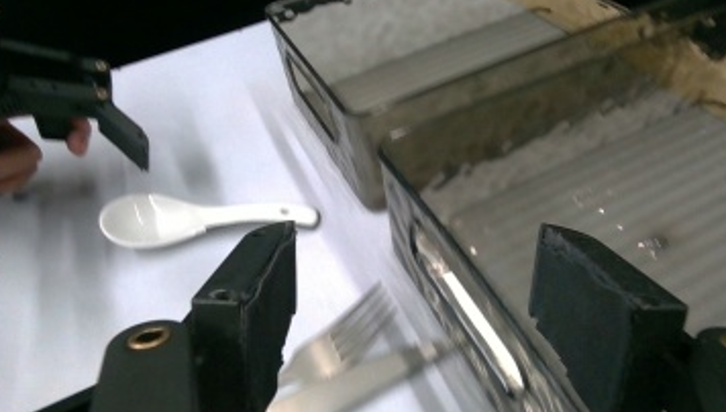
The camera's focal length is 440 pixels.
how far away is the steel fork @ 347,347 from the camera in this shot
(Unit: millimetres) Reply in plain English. The steel fork @ 347,347 sits 219 mm from the camera.
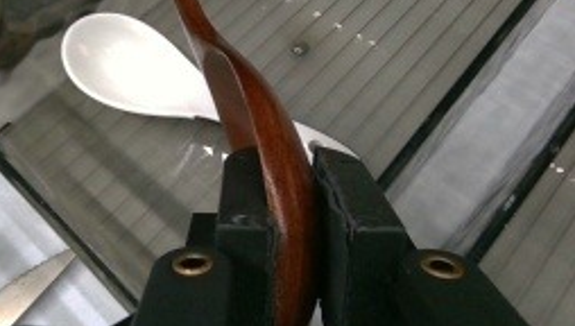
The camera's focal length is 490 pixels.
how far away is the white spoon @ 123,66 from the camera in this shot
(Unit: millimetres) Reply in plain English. The white spoon @ 123,66 sits 204 mm from the camera.
